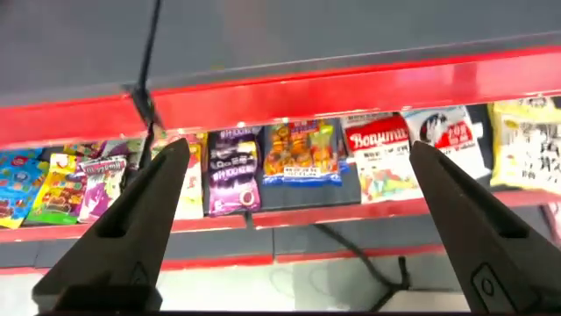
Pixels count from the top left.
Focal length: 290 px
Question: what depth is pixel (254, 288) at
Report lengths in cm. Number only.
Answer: 100.7

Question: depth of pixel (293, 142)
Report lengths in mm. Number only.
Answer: 621

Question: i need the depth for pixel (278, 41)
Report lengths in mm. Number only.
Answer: 226

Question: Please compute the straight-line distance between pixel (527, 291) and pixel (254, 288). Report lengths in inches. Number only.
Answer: 40.7

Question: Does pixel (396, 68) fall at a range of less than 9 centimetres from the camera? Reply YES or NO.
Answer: NO.

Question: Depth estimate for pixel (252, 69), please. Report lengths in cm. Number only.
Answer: 21.7

